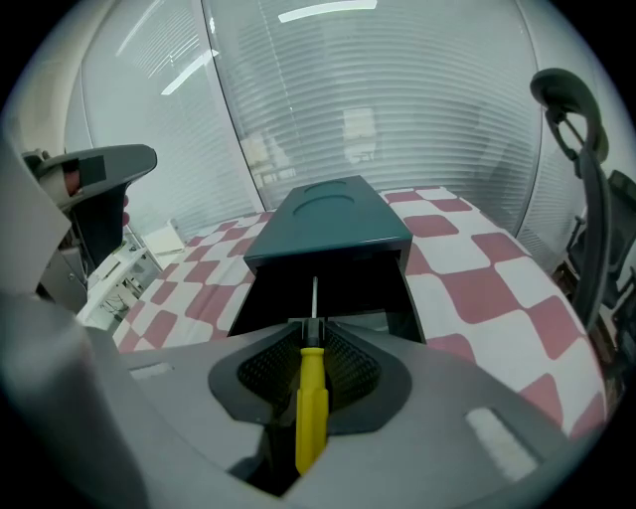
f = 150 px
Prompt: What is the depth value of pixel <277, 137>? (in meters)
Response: 0.321 m

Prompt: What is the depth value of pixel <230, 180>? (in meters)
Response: 0.399 m

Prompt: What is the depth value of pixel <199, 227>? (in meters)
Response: 0.528 m

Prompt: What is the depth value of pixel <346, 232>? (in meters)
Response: 0.127 m

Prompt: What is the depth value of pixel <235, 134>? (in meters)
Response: 0.305 m

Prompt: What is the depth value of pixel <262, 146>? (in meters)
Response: 0.337 m

